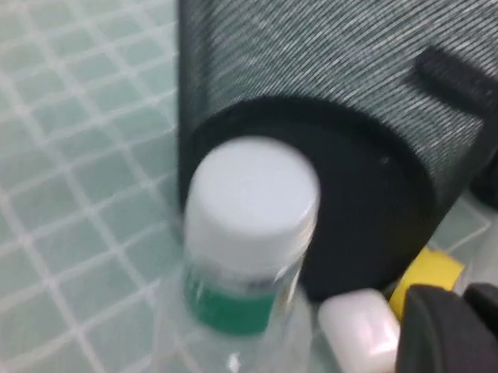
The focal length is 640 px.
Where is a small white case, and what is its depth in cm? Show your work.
Location: (358, 324)
Edges: (332, 349), (395, 318)
Span in the image = sqrt((395 - 332)^2 + (349 - 318)^2) = 70 px
True span: about 4.1 cm
Depth = focal length * true span / span in the image = 640 * 4.1 / 70 = 37.5 cm
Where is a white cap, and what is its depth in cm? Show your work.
Location: (253, 199)
Edges: (190, 185), (314, 226)
Span in the image = sqrt((314 - 190)^2 + (226 - 185)^2) = 131 px
True span: about 4.1 cm
Depth = focal length * true span / span in the image = 640 * 4.1 / 131 = 20.0 cm
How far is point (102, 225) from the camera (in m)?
0.437
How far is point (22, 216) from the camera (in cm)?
43.9
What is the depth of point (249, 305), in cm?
21.5
